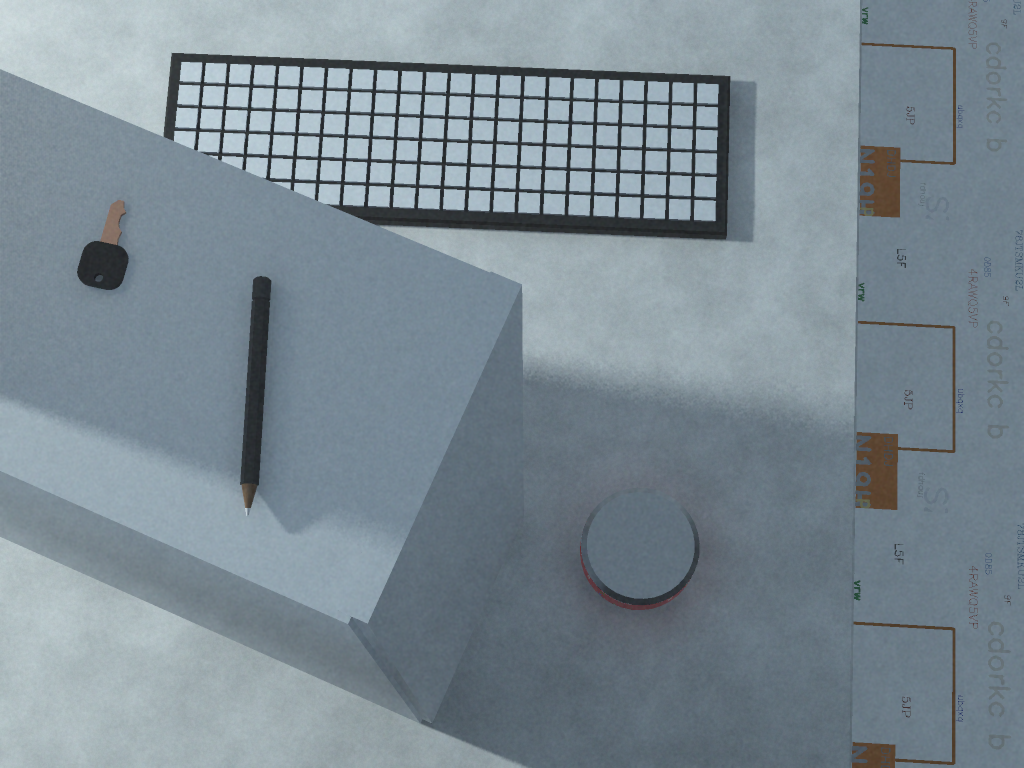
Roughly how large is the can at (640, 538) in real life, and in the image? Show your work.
True size ≈ 8.7 cm
Endpoints: (640, 488), (640, 609)
Size in pixels = 609 - 488 = 121 px
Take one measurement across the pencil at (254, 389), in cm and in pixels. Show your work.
True size ≈ 10.6 cm
Endpoints: (247, 515), (262, 276)
Size in pixels = sqrt((262 - 247)^2 + (515 - 276)^2) = 239 px
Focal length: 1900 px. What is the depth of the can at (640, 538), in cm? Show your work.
Depth = focal length * true size / size in pixels = 1900 * 8.7 / 121 = 136.6 cm
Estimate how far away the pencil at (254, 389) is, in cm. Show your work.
Depth = focal length * true size / size in pixels = 1900 * 10.6 / 239 = 84.3 cm
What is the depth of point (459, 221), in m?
1.440
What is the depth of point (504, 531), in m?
1.289
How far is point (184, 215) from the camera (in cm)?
85.5
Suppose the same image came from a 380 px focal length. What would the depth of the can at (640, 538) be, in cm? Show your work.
Depth = focal length * true size / size in pixels = 380 * 8.7 / 121 = 27.3 cm
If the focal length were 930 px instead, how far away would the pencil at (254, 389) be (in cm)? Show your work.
Depth = focal length * true size / size in pixels = 930 * 10.6 / 239 = 41.2 cm
